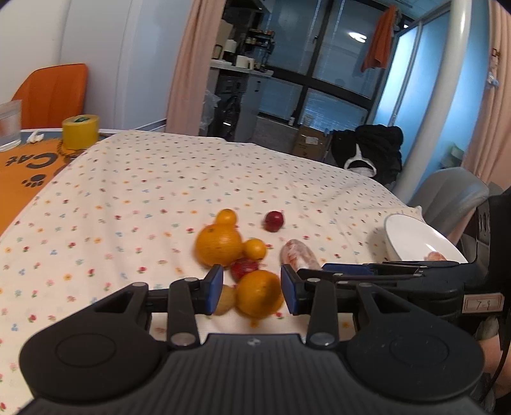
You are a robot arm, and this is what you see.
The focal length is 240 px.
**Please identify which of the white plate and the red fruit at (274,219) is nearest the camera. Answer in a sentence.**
The closer one is the red fruit.

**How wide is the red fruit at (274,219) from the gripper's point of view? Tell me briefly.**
0.9 inches wide.

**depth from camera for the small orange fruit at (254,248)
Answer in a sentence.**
I'd say 8.9 inches.

